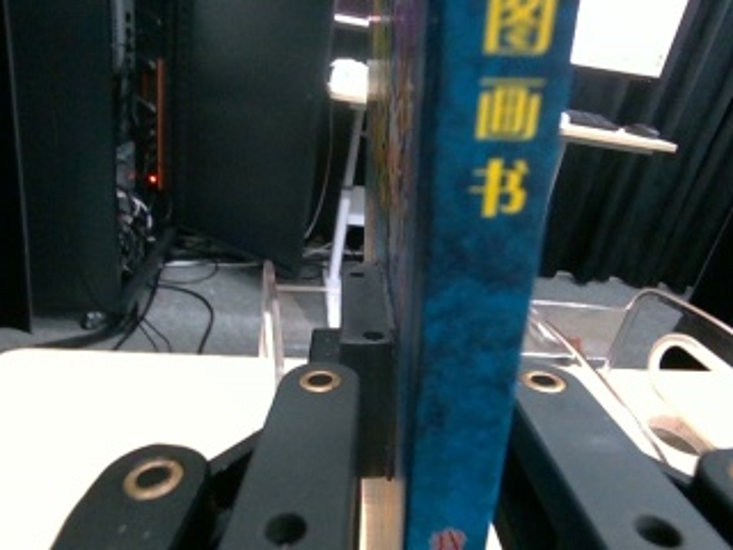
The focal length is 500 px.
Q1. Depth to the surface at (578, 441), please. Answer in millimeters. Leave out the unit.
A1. 64

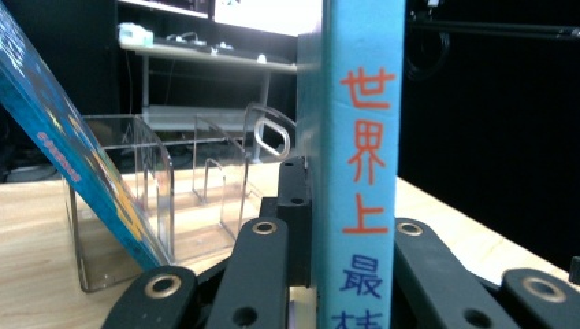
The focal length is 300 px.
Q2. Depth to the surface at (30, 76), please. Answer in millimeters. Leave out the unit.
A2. 168

